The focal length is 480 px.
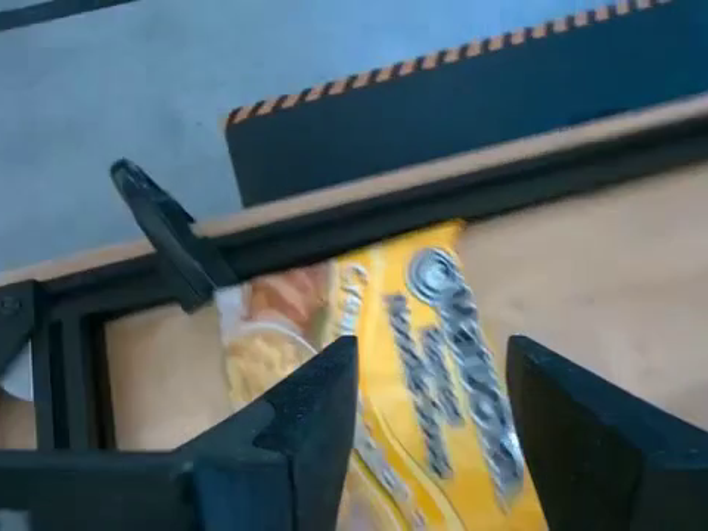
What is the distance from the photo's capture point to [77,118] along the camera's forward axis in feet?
3.679

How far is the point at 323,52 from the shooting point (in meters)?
1.171

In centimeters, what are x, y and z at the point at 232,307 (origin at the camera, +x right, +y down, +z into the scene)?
(-4.8, 1.7, 19.4)

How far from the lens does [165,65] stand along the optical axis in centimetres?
117.4

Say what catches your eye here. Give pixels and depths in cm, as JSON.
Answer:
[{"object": "yellow packet", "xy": [427, 347], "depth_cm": 18.5}]

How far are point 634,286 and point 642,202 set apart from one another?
0.145ft

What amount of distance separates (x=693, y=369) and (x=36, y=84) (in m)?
1.388

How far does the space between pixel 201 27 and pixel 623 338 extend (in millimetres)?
1281

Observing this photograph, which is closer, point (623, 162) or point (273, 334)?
point (273, 334)

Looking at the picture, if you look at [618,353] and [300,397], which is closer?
[300,397]

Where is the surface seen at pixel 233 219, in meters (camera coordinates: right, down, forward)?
(-0.053, -0.021, 0.218)

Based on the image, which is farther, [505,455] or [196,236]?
[196,236]

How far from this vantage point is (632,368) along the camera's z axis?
0.666ft

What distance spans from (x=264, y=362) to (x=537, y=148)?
0.520 ft

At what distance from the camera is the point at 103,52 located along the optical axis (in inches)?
46.85

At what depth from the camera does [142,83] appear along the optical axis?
3.798 feet

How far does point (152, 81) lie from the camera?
45.56 inches

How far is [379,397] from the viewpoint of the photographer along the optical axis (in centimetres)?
17.7
